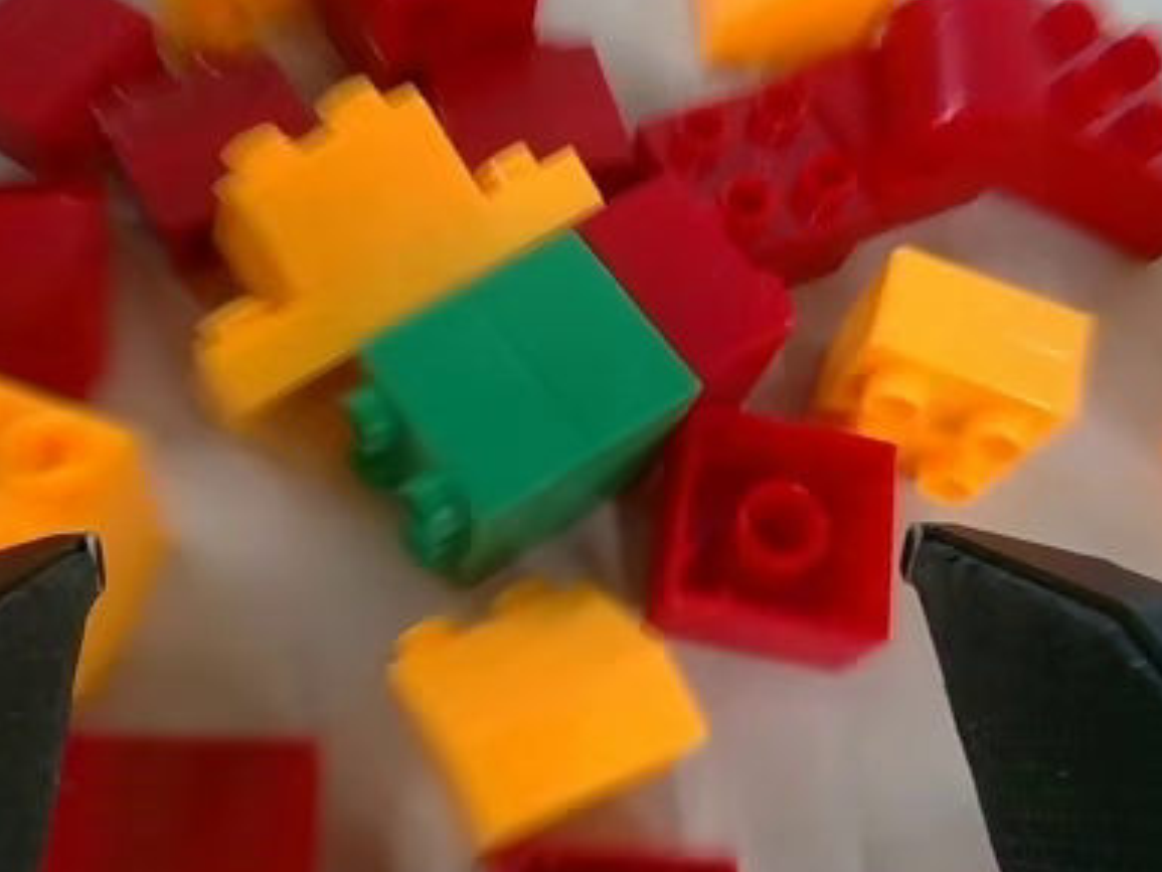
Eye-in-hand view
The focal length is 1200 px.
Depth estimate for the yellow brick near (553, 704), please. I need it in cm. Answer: 14.1 cm
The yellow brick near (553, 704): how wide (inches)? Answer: 1.2 in
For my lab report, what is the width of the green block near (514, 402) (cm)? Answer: 4.2 cm
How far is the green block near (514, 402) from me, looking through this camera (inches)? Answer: 5.7 in
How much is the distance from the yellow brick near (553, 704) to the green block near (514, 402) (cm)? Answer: 3.6 cm
